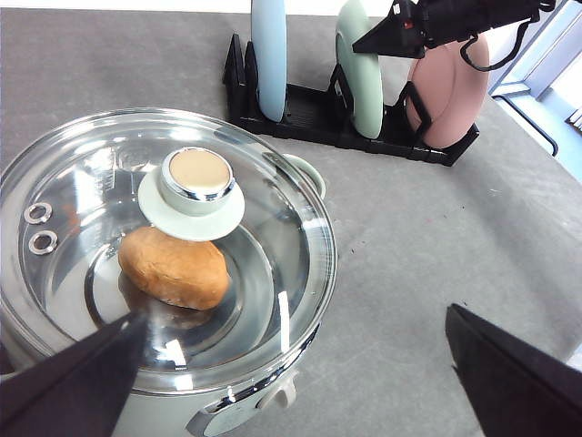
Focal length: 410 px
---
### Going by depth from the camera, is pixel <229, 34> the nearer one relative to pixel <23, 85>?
no

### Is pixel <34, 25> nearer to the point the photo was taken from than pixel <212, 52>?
yes

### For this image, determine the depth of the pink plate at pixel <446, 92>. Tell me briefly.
Roughly 0.619 m.

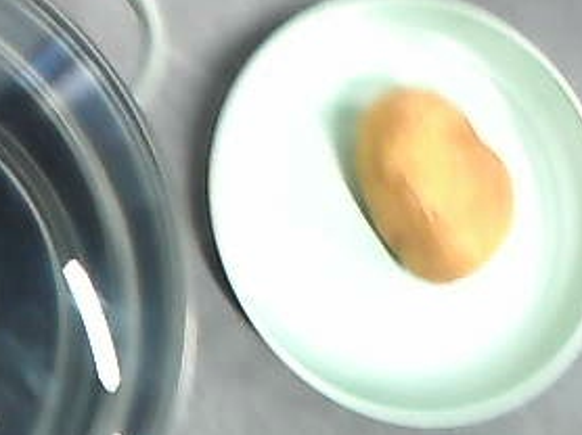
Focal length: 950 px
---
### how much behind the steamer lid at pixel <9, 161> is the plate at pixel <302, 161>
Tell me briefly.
Just about 0.105 m.

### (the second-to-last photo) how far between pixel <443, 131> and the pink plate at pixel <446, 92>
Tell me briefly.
Around 0.061 m.

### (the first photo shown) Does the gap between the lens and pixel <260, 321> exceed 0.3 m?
yes

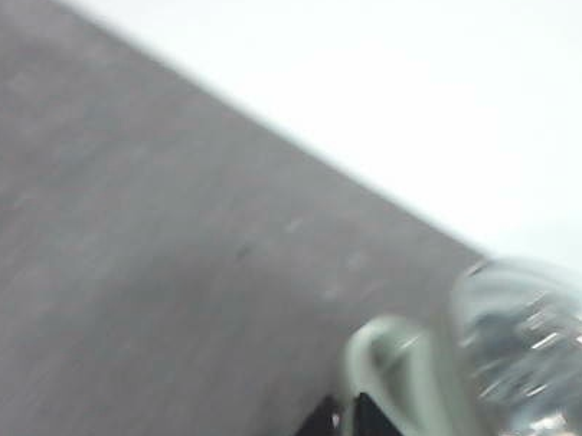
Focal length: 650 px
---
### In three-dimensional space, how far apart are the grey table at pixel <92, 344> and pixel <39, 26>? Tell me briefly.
0.423 m

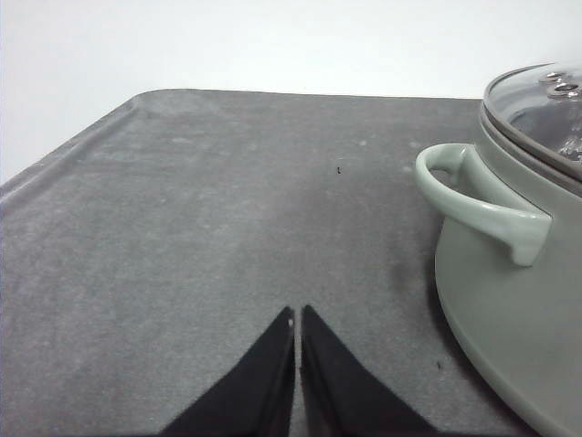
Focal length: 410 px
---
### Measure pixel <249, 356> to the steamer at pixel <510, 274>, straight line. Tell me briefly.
Roughly 0.140 m in a straight line.

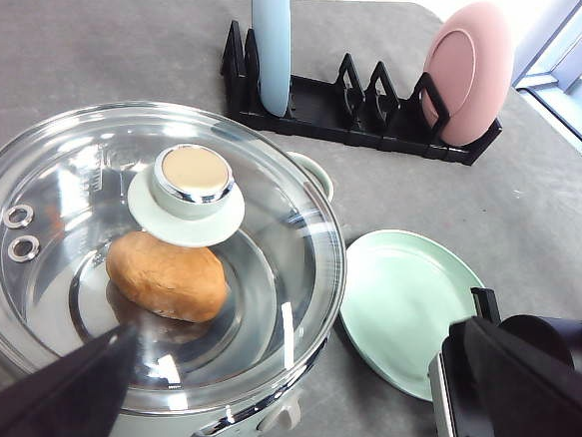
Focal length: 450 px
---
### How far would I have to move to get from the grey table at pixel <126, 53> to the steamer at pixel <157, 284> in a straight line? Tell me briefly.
About 0.428 m.

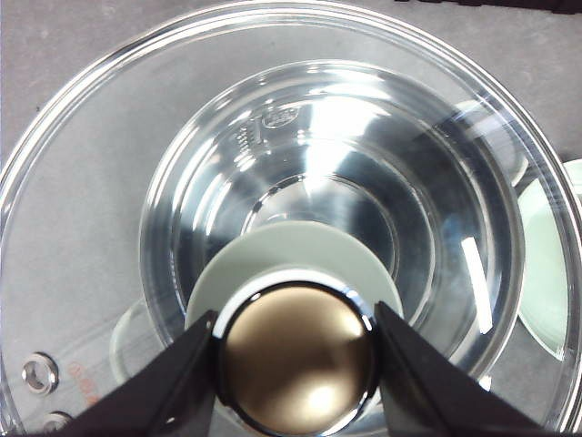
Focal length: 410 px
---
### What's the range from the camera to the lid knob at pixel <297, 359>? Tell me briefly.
Around 0.096 m.

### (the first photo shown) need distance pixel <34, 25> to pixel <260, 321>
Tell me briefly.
Roughly 0.551 m.

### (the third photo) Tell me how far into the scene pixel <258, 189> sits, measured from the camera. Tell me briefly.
Its depth is about 0.608 m.

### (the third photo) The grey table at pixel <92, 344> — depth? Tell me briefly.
Approximately 0.348 m.

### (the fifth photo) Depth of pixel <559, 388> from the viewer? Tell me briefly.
Depth: 0.080 m.

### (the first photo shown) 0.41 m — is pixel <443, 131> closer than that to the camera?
no

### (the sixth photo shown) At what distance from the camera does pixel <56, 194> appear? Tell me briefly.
That's 0.392 m.

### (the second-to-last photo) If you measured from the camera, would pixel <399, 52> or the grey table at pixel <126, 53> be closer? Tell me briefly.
Looks like the grey table at pixel <126, 53>.

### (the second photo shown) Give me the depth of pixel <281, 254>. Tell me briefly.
Maybe 0.447 m.

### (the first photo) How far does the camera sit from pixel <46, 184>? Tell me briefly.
0.302 m or so.

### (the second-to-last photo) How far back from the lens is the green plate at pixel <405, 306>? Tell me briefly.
Roughly 0.513 m.

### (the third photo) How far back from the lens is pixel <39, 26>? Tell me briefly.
About 0.663 m.

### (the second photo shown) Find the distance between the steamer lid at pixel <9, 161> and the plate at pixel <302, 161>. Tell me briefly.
0.154 m

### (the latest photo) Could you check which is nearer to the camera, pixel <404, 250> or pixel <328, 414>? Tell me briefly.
Closer: pixel <328, 414>

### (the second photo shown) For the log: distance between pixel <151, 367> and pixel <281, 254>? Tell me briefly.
Somewhere around 0.171 m.

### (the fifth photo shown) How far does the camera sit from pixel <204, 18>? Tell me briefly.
I'd estimate 0.755 m.

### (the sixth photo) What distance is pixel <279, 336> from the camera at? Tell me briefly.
About 0.099 m.

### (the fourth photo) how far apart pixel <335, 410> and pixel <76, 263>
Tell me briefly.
Just about 0.316 m.

